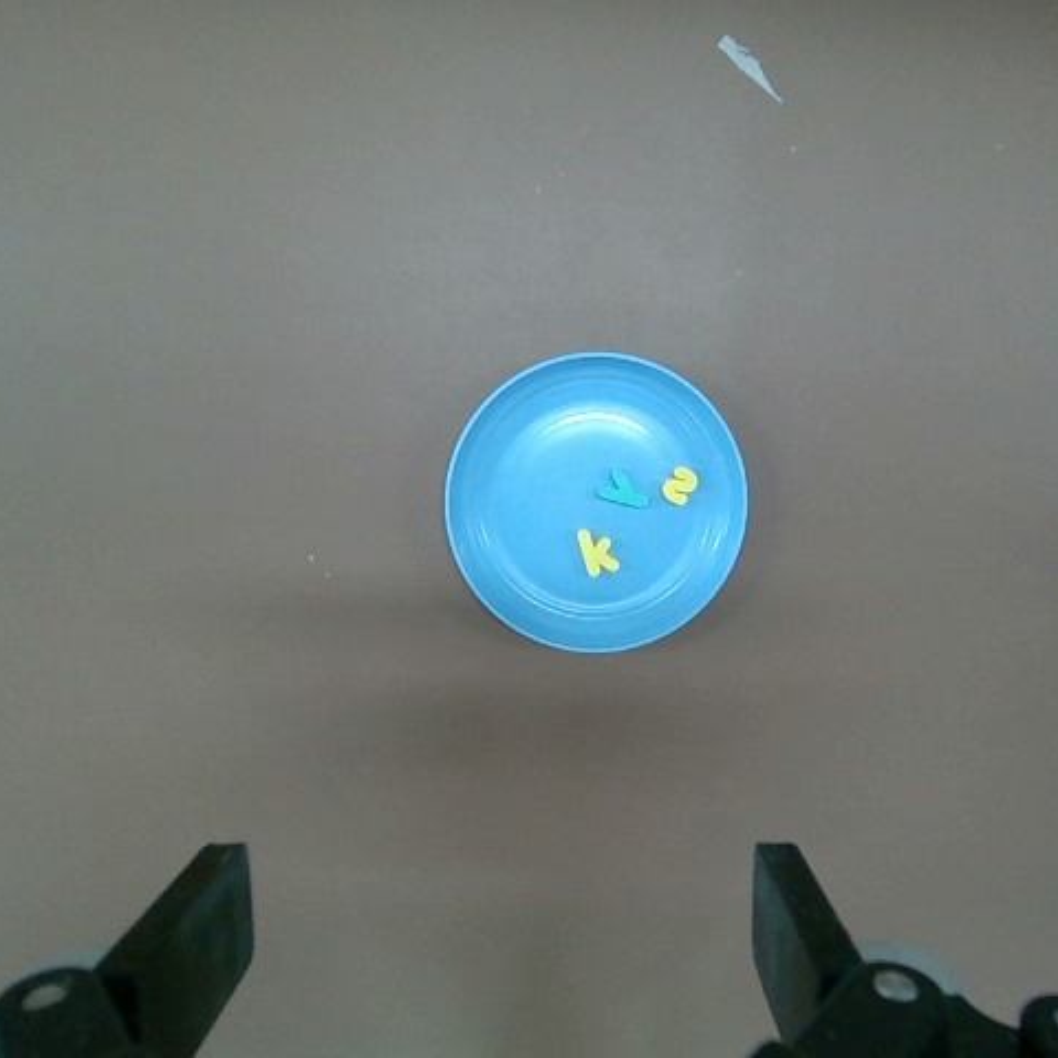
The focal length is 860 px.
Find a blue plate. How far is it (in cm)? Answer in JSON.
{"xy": [591, 450], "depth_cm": 57.2}
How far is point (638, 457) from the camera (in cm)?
57.3
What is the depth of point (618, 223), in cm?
55.7
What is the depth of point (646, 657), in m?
0.598
